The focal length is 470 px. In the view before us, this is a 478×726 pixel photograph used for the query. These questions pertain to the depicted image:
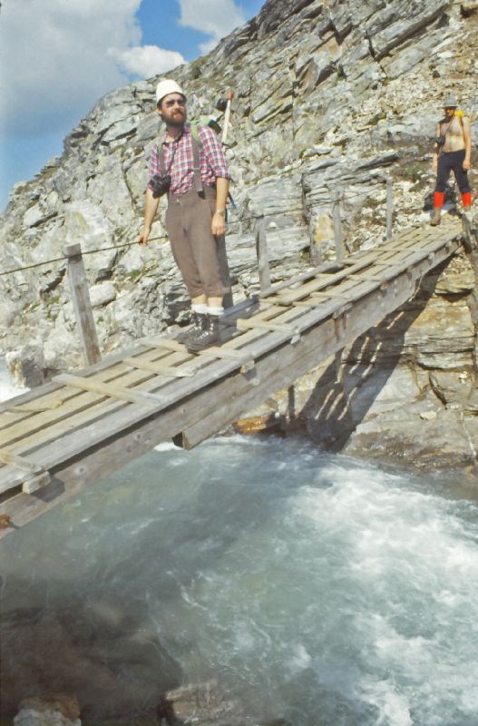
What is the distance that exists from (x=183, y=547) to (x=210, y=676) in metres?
2.92

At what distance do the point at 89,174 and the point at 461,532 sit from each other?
114ft

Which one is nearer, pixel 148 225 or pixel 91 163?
pixel 148 225

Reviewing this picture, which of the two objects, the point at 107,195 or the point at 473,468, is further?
the point at 107,195

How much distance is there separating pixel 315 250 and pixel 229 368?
1253 centimetres

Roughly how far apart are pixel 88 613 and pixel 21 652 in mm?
1404

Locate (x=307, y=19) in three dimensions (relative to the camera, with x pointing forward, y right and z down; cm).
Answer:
(2745, 397, -2006)

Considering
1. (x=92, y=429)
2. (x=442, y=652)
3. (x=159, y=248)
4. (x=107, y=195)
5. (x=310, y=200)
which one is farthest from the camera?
(x=107, y=195)

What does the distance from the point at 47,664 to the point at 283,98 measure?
92.3 feet

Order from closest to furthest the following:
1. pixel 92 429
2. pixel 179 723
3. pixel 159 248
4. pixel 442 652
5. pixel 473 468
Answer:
pixel 92 429
pixel 179 723
pixel 442 652
pixel 473 468
pixel 159 248

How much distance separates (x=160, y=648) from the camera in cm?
669

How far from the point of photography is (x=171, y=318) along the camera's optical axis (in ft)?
63.4

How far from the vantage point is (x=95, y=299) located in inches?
1078

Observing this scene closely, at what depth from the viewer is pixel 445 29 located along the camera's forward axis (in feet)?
65.3

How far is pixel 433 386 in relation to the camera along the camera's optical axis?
12.8 m

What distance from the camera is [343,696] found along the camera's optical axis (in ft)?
20.1

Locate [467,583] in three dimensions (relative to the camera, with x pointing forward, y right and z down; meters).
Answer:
(7.81, 3.80, 3.67)

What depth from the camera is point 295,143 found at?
2411cm

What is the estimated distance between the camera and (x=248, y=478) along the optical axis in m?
11.5

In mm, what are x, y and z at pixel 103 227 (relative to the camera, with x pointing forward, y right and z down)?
(32281, -9285, -9316)

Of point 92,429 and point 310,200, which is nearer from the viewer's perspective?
point 92,429

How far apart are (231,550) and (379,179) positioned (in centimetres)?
1367

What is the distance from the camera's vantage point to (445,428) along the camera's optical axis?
11703 mm
